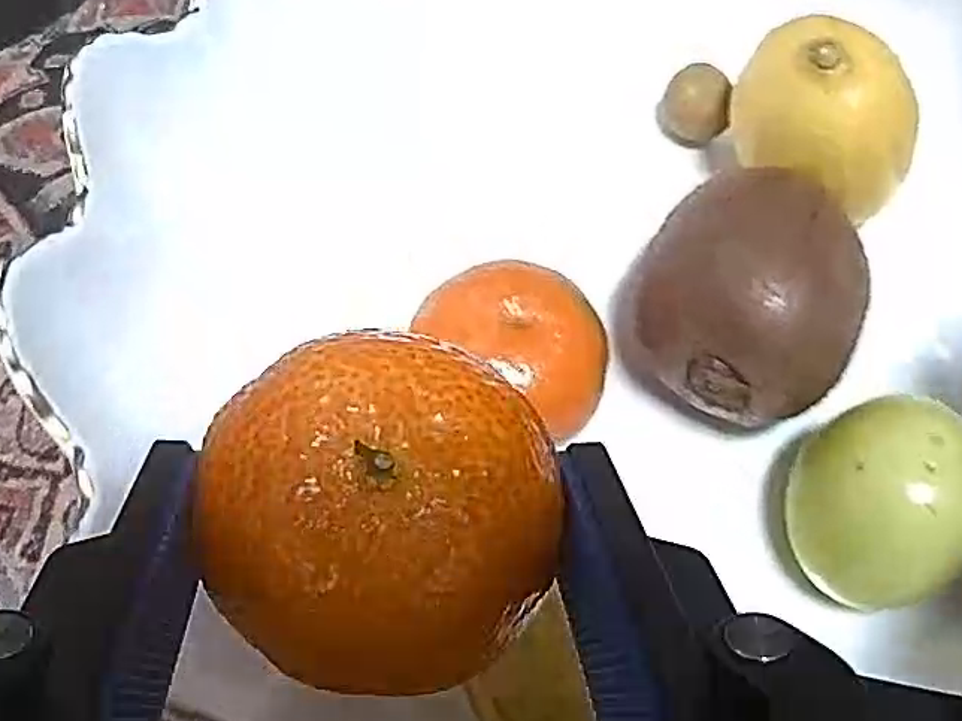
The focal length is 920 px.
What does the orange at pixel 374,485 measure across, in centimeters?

about 4.3 centimeters

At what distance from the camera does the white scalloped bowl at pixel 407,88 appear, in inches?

about 10.0 inches

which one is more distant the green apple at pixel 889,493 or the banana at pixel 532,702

the green apple

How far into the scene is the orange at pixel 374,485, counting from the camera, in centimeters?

about 9.5 centimeters

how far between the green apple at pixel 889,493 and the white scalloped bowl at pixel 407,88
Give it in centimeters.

about 16.2 centimeters

